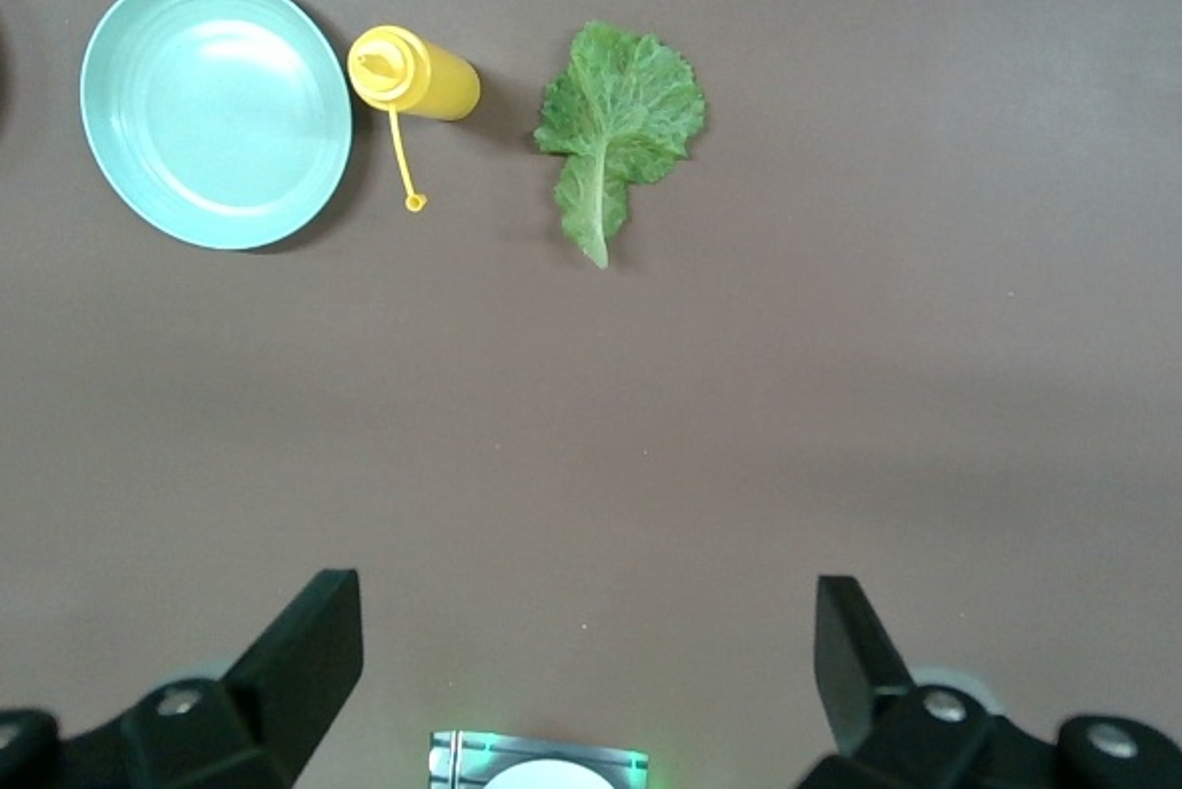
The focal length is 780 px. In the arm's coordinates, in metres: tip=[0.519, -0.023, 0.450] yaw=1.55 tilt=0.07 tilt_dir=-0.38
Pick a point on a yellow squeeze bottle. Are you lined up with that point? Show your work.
Yellow squeeze bottle: at (404, 75)
Going straight down, the gripper lands at: (641, 282)
Gap right in the image: about -0.129 m
Gap up in the image: about 0.142 m
Image right, in the arm's axes = (cos(yaw), sin(yaw)) = (cos(1.55), sin(1.55)) = (0.021, 1.000)
Image up, in the arm's axes = (-sin(yaw), cos(yaw)) = (-1.000, 0.021)
Move = gap right * image right + gap up * image up = -0.129 * (0.021, 1.000) + 0.142 * (-1.000, 0.021) = (-0.145, -0.126) m
Target = tip + move = (0.519, -0.023) + (-0.145, -0.126) = (0.374, -0.149) m
Distance to move = sqrt((-0.145)^2 + (-0.126)^2) = 0.192 m
Lined up (within 0.02 m)? 0.192 >= 0.02, so no
